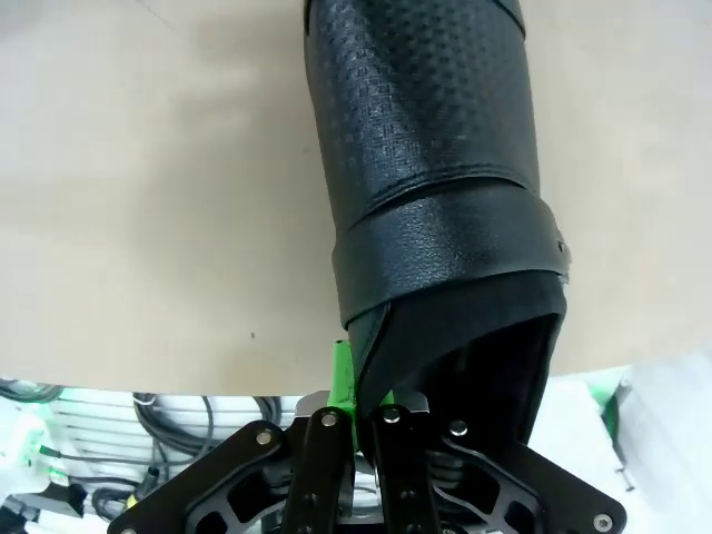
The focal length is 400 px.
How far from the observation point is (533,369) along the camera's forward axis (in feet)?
0.352

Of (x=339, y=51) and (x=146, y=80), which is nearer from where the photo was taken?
(x=339, y=51)

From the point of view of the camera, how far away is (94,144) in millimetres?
158

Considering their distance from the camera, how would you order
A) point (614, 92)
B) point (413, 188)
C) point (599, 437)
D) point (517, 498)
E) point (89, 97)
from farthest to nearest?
point (599, 437) → point (614, 92) → point (89, 97) → point (413, 188) → point (517, 498)

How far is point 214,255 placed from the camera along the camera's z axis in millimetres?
196

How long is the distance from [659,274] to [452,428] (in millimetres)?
242

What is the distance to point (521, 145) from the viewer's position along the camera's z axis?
0.106m

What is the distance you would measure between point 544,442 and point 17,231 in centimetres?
54.8

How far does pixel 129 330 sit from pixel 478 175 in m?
0.212

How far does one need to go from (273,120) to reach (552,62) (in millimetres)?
137

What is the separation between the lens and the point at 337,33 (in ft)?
0.350

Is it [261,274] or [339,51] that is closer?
[339,51]

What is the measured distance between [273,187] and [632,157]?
202mm

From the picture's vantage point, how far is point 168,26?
0.138 metres

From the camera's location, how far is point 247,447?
9.4 centimetres

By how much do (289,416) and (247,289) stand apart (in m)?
0.302

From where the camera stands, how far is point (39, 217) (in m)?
0.172

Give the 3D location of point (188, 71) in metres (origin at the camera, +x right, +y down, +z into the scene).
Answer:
(-0.073, -0.090, 0.150)

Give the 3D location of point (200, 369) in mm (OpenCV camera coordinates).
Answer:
(-96, 58, 233)

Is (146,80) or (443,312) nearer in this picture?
(443,312)

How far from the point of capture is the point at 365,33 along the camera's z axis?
0.102m

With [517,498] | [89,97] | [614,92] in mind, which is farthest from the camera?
[614,92]

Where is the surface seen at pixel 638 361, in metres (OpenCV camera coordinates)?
(0.240, 0.072, 0.280)
